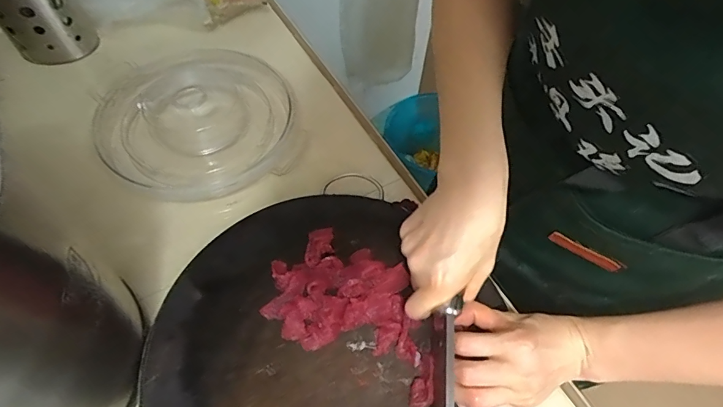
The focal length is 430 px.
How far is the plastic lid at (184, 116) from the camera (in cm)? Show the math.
Opposite edges: (91, 133), (303, 133)
True span: about 27.9 cm
Apparent span = 303 - 91 = 212 px
Distance from the camera = focal length * true span / apparent span = 430 * 27.9 / 212 = 56.6 cm
